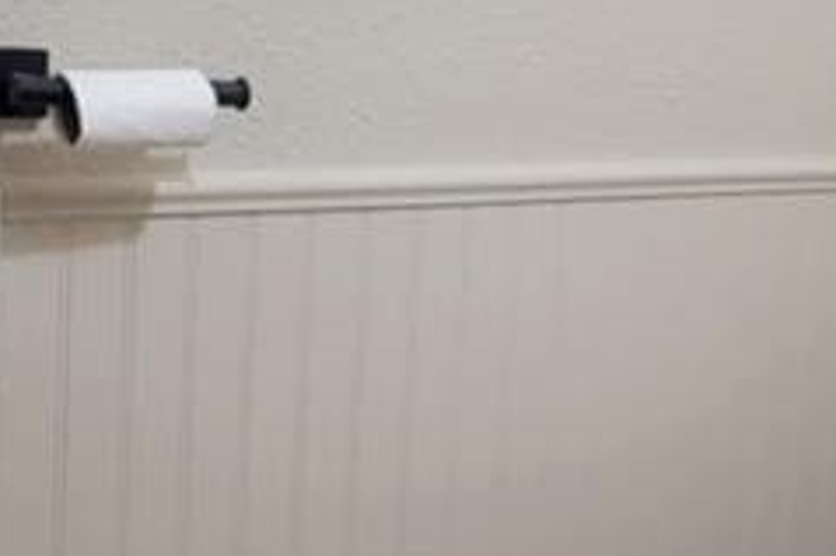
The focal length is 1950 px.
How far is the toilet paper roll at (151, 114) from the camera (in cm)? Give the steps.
Edges: (72, 111), (220, 111)
Real span ≈ 10.9 cm
Span in the image = 220 - 72 = 148 px
Distance = focal length · real span / span in the image = 1950 · 10.9 / 148 = 143.6 cm
